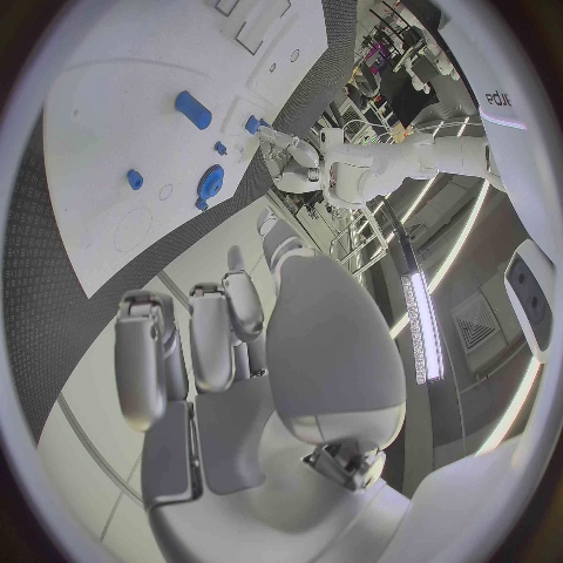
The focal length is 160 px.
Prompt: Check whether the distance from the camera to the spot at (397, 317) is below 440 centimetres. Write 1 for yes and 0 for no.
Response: 1

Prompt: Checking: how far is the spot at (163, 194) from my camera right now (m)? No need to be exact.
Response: about 0.18 metres

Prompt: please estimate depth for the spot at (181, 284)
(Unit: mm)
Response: about 946 millimetres

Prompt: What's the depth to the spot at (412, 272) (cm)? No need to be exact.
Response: about 54 centimetres

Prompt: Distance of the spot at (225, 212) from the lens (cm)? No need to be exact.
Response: about 49 centimetres

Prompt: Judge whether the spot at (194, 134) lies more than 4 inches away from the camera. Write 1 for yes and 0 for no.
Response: 1

